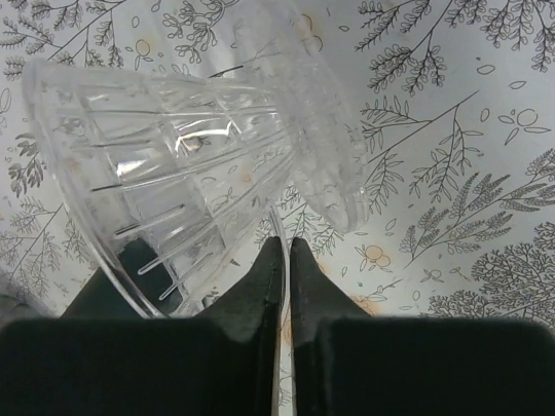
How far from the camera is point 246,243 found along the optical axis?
10.57 inches

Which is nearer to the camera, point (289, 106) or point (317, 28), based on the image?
point (317, 28)

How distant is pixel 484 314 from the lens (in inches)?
9.09

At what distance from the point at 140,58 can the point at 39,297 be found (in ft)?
0.888

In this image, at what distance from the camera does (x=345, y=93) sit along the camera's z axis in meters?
0.200

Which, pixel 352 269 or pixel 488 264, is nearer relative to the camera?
pixel 488 264

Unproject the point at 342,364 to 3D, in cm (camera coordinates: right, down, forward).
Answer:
(0.5, 1.2, 3.2)

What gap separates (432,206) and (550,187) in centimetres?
5.5

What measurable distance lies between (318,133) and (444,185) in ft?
0.233

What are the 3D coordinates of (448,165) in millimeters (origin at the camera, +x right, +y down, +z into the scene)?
(86, -21, 199)

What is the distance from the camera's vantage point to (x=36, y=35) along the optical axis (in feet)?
0.816

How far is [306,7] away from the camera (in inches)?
7.39

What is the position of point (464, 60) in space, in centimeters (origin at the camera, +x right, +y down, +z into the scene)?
(8.4, -6.6, 17.5)

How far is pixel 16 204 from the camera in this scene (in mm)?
332

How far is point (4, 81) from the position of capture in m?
0.275

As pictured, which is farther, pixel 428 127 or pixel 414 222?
pixel 414 222

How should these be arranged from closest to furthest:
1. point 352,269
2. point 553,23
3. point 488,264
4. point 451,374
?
point 451,374
point 553,23
point 488,264
point 352,269

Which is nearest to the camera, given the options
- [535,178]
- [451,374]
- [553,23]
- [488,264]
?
[451,374]

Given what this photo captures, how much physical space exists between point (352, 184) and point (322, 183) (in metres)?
0.017

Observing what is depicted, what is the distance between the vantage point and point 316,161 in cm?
22.3

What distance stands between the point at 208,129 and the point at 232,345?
19.6 centimetres

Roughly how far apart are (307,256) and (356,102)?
108 millimetres

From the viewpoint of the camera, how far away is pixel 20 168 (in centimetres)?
31.1
